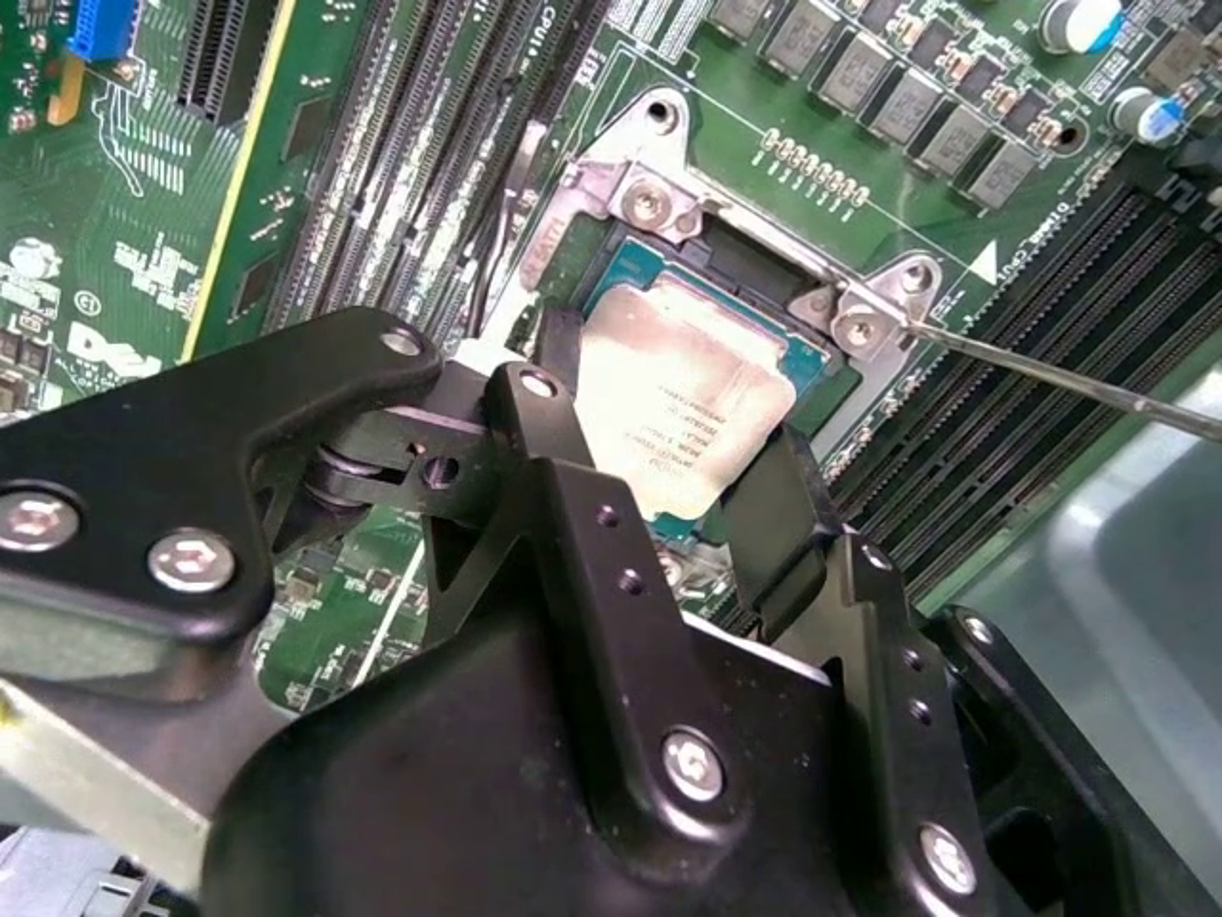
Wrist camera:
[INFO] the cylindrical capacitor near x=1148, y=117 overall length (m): 0.01
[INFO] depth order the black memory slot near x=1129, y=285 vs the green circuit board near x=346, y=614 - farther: green circuit board
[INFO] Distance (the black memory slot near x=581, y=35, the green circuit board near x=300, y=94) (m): 0.05
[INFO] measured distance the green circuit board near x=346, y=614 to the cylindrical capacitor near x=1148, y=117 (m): 0.20
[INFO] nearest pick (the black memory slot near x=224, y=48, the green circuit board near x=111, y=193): black memory slot
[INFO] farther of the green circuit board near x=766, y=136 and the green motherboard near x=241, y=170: green circuit board
